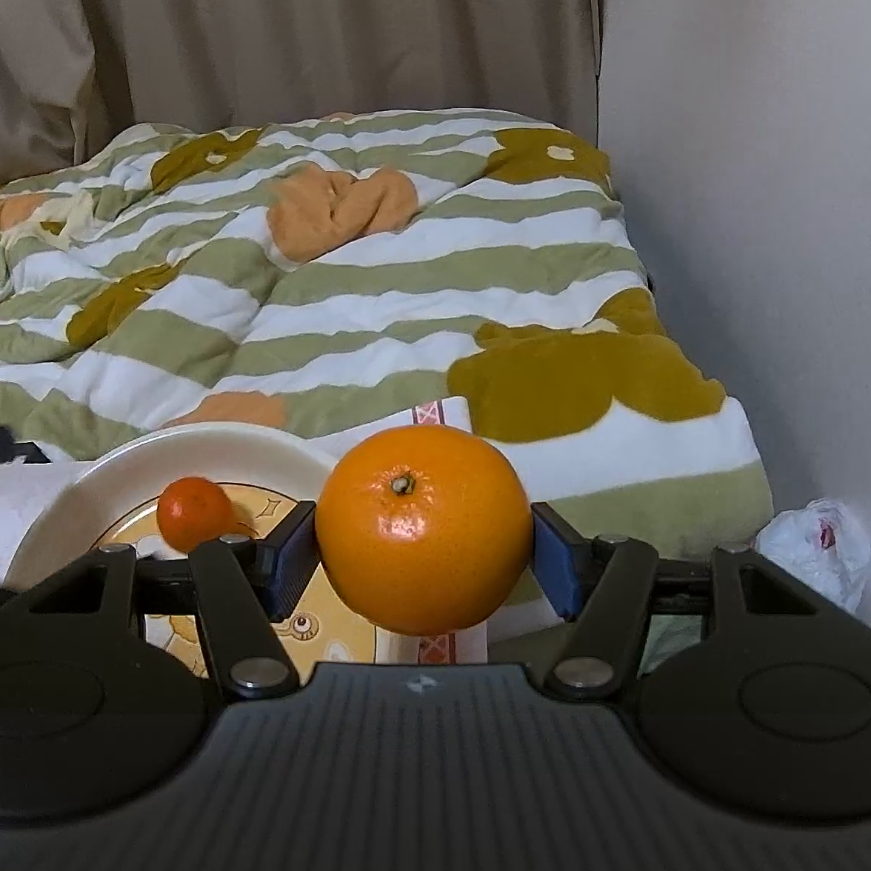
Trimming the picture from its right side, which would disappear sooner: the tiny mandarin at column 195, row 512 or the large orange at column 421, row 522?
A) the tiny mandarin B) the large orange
B
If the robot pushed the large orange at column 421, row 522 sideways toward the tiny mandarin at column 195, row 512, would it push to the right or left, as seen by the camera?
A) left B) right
A
